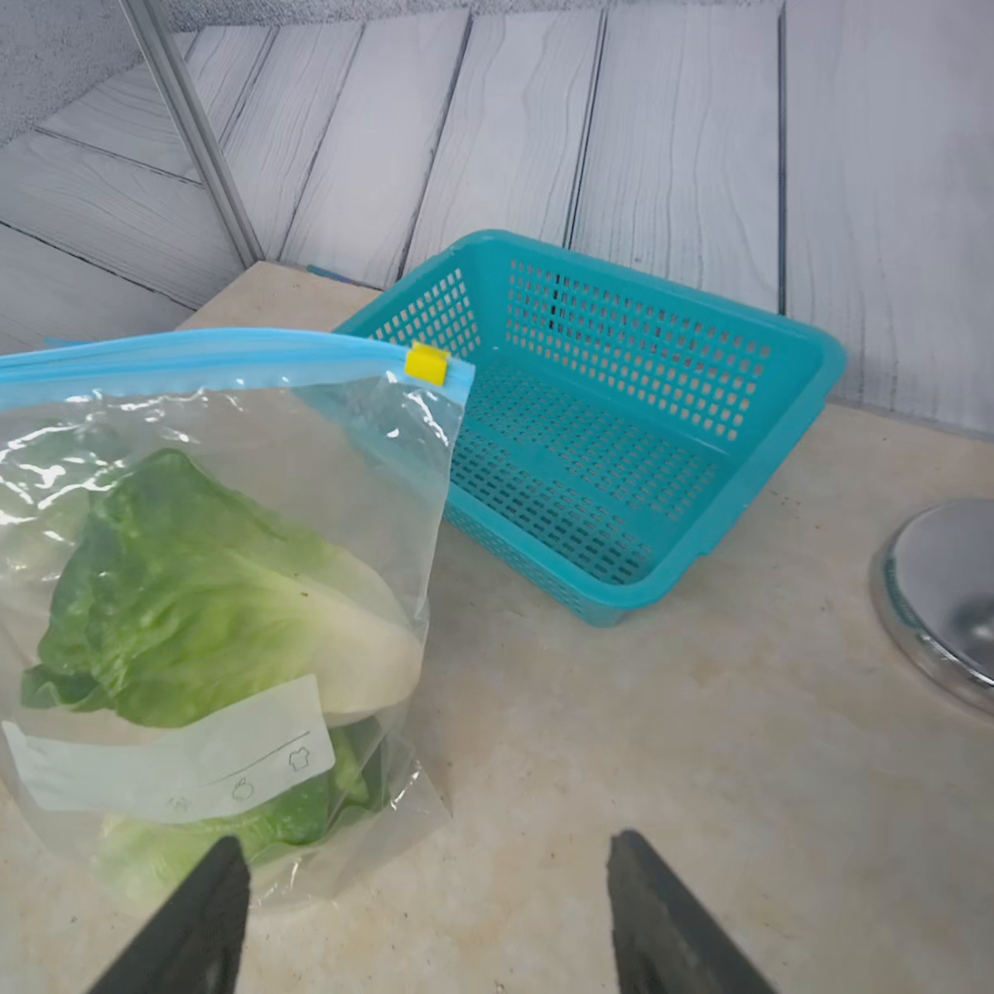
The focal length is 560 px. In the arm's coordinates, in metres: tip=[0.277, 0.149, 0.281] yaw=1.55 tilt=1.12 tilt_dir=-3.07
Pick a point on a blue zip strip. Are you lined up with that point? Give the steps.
Blue zip strip: at (214, 357)
Going straight down, the gripper lands at: (525, 940)
Offset right in the picture ≈ -0.082 m
Offset up in the picture ≈ 0.145 m
Picture right, in the arm's axes = (cos(yaw), sin(yaw)) = (cos(1.55), sin(1.55)) = (0.021, 1.000)
Picture up, in the arm's axes = (-sin(yaw), cos(yaw)) = (-1.000, 0.021)
Move = offset right · picture right + offset up · picture up = -0.082 · (0.021, 1.000) + 0.145 · (-1.000, 0.021) = (-0.147, -0.079) m
Target = tip + move = (0.277, 0.149) + (-0.147, -0.079) = (0.130, 0.070) m
Distance to move = √((-0.147)² + (-0.079)²) = 0.167 m
Lined up (within 0.02 m)? 0.167 ≥ 0.02, so no
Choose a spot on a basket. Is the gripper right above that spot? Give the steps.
Basket: at (651, 391)
Going straight down, the gripper lands at: (525, 940)
Offset right in the picture ≈ 0.138 m
Offset up in the picture ≈ 0.352 m
Picture right, in the arm's axes = (cos(yaw), sin(yaw)) = (cos(1.55), sin(1.55)) = (0.021, 1.000)
Picture up, in the arm's axes = (-sin(yaw), cos(yaw)) = (-1.000, 0.021)
Move = offset right · picture right + offset up · picture up = 0.138 · (0.021, 1.000) + 0.352 · (-1.000, 0.021) = (-0.349, 0.145) m
Target = tip + move = (0.277, 0.149) + (-0.349, 0.145) = (-0.072, 0.294) m
Distance to move = √((-0.349)² + 0.145²) = 0.378 m
Lined up (within 0.02 m)? 0.378 ≥ 0.02, so no
